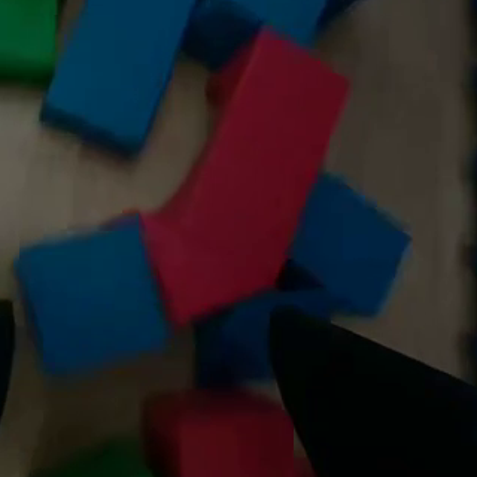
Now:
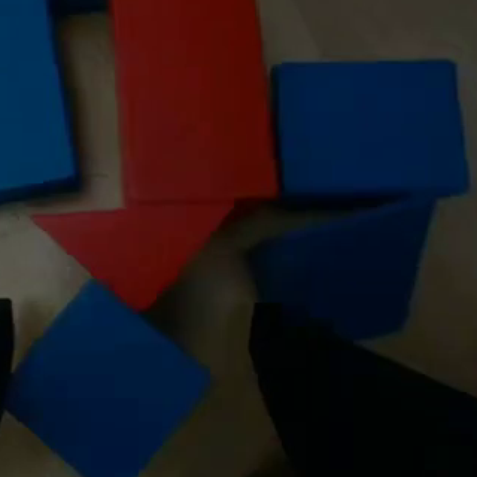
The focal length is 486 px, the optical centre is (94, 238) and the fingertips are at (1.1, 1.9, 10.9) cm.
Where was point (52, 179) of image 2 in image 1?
[122, 136]
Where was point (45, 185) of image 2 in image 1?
[111, 137]
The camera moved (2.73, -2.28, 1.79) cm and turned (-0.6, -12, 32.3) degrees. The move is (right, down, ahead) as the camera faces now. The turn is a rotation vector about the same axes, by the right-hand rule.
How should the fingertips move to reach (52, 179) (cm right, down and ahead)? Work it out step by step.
Same point in image 1: (122, 136)
Lens distortion: small
Corrected for the turn = (122, 136) rotated by (0.6, 12, -32.3) degrees = (159, 101)
Parallax in x = 159 - 52 = 107 px
Pixels from centre = 159 - 94 = 65 px
Depth = (focal length × move right - pixels from centre × move ahead) / parallax = (486 × 2.73 - 65 × 1.79) / 107 = (1326.78 - 116.35) / 107 = 1210.43 / 107 = 11.3 cm
Right of the camera = (x - centre x) × depth / focal length = (52 - 94) × 11.3 / 486 = -1.0 cm
Down from the camera = (y - centre y) × depth / focal length = (179 - 238) × 11.3 / 486 = -1.4 cm
Offset = (right, down, depth) - fingertips = (-1.0, -1.4, 11.3) - (1.1, 1.9, 10.9) = (-2.1, -3.3, 0.4) cm
Between the fingers? no
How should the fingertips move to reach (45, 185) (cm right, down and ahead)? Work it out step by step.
Same point in image 1: (111, 137)
Lens distortion: small
Corrected for the turn = (111, 137) rotated by (0.6, 12, -32.3) degrees = (150, 109)
Parallax in x = 150 - 45 = 105 px
Pixels from centre = 150 - 94 = 56 px
Depth = (focal length × move right - pixels from centre × move ahead) / parallax = (486 × 2.73 - 56 × 1.79) / 105 = (1326.78 - 100.24) / 105 = 1226.54 / 105 = 11.7 cm
Right of the camera = (x - centre x) × depth / focal length = (45 - 94) × 11.7 / 486 = -1.2 cm
Down from the camera = (y - centre y) × depth / focal length = (185 - 238) × 11.7 / 486 = -1.3 cm
Offset = (right, down, depth) - fingertips = (-1.2, -1.3, 11.7) - (1.1, 1.9, 10.9) = (-2.3, -3.2, 0.8) cm
Between the fingers? no
